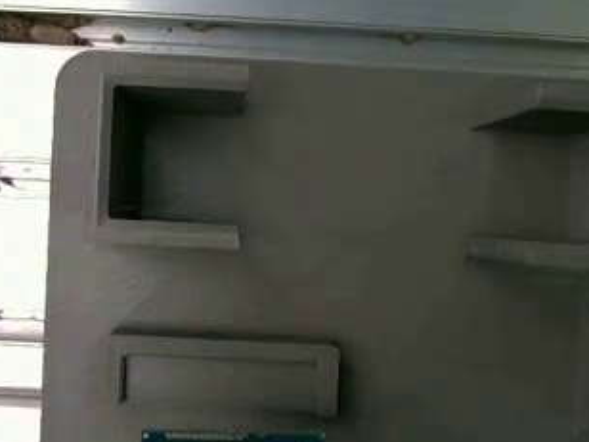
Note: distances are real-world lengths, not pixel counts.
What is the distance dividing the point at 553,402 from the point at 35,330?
0.461ft

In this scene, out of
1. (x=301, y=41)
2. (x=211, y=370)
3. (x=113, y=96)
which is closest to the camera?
(x=113, y=96)

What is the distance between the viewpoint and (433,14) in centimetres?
21.1

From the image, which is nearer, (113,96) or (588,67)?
(113,96)

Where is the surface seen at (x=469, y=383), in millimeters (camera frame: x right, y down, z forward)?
(46, 43, 206)

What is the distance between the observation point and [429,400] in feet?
0.671

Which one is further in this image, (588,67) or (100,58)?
(588,67)

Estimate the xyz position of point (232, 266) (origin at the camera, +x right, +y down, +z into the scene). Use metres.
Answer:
(-0.016, 0.012, 0.198)

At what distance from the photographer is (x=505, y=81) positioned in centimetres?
20.6

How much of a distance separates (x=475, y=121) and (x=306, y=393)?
0.082 m

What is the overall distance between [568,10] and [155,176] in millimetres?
120

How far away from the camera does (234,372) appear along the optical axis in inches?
7.41

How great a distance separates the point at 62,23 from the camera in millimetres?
202

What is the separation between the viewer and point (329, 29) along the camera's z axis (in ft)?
0.683

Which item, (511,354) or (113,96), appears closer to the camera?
(113,96)

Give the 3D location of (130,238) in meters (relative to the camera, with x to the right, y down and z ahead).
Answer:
(-0.035, 0.004, 0.158)

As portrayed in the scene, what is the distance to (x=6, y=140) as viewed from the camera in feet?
0.644

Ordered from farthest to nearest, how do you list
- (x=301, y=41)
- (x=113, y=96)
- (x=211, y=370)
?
(x=301, y=41), (x=211, y=370), (x=113, y=96)

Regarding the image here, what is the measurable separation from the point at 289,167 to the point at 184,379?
6.1cm

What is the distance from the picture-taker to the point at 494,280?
8.11 inches

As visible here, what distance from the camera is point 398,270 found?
203 millimetres

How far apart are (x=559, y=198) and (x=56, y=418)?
0.144 metres

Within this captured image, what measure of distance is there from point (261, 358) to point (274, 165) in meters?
0.050
